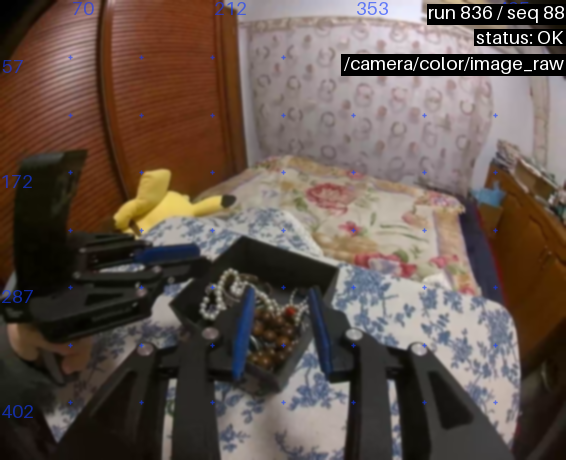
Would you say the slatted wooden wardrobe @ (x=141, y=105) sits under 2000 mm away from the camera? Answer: Yes
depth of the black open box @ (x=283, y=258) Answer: 249 mm
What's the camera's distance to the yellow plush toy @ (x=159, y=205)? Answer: 626 mm
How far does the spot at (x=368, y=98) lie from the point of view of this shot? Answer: 1481 mm
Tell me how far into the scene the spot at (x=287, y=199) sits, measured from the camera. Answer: 1042 mm
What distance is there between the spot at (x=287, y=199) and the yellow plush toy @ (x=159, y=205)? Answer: 602 mm
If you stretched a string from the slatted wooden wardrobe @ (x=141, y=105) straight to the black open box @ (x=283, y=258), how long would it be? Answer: 913 mm
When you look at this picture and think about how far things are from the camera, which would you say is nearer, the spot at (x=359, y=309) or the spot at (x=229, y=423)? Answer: The spot at (x=229, y=423)
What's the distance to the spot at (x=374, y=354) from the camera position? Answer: 68 mm
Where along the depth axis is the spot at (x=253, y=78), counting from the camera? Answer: 1752 mm
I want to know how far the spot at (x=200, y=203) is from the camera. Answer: 707 mm
